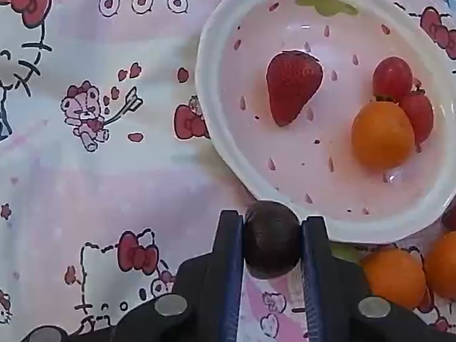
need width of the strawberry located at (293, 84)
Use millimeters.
33 millimeters
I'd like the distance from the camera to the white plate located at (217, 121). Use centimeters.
22.5 centimeters
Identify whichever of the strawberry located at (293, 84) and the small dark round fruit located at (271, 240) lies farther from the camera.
the strawberry
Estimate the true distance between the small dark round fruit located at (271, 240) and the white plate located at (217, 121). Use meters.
0.120 meters
